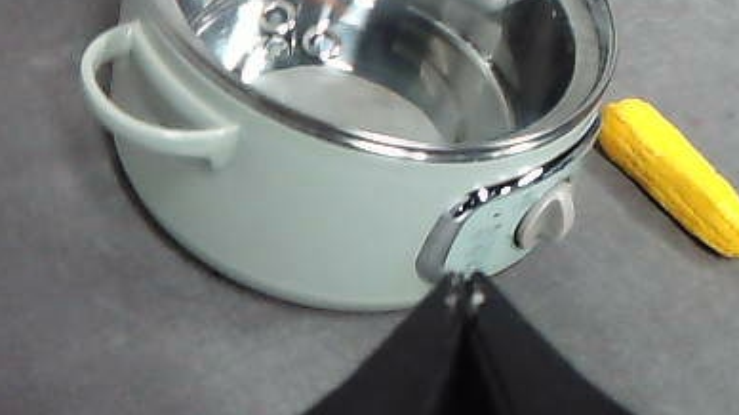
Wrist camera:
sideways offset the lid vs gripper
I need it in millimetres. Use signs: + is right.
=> -61
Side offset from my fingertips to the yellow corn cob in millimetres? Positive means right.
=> 115
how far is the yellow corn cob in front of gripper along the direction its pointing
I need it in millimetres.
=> 402
